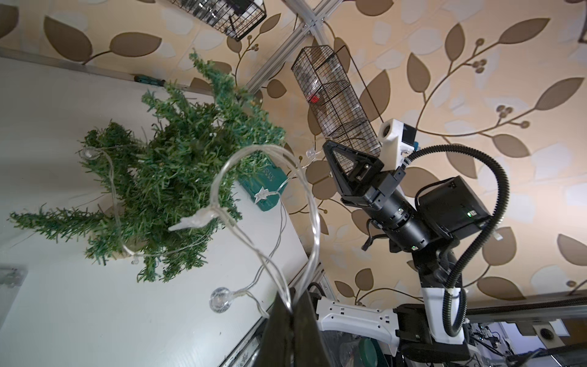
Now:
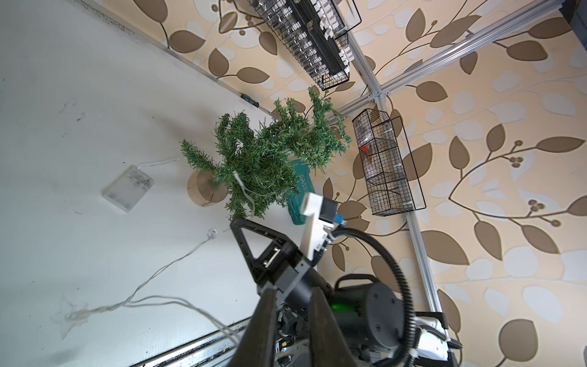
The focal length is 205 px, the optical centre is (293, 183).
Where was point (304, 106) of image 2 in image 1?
[229, 66]
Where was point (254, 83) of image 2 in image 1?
[145, 55]
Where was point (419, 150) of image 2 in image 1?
[374, 81]
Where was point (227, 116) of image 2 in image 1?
[92, 134]
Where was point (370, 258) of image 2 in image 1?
[350, 214]
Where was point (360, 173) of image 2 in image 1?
[317, 129]
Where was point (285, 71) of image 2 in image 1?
[179, 24]
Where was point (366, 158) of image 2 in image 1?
[319, 110]
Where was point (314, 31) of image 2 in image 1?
out of view
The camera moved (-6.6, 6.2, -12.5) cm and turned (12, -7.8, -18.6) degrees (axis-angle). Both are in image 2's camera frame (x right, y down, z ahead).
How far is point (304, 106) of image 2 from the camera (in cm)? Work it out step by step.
Same point in image 1: (229, 66)
Lens distortion: small, but non-square pixels can throw off triangulation
Depth ≈ 93.8 cm
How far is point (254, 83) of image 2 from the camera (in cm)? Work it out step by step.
Same point in image 1: (145, 55)
Lens distortion: small, but non-square pixels can throw off triangulation
Depth ≈ 77.6 cm
